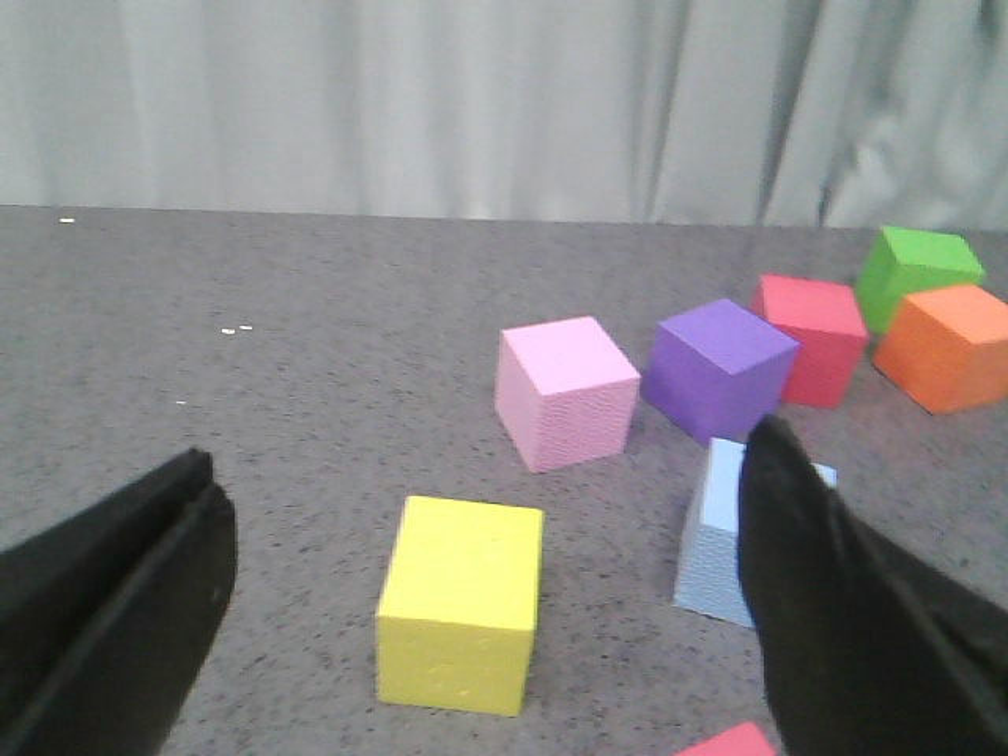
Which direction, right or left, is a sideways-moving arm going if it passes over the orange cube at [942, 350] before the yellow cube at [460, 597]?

Left.

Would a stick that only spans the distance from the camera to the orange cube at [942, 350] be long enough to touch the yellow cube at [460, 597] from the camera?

Yes.

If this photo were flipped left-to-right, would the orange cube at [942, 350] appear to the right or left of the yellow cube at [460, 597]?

Left.

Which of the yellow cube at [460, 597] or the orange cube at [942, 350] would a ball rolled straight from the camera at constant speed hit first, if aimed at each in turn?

The yellow cube.

